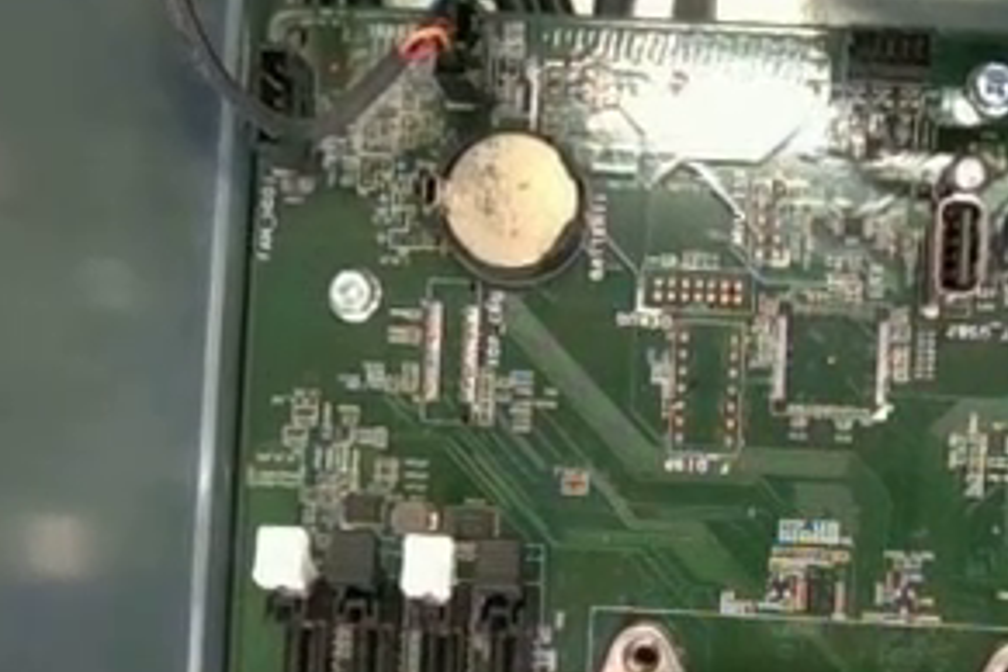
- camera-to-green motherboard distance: 21 centimetres
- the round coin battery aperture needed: 2 centimetres
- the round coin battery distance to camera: 20 centimetres
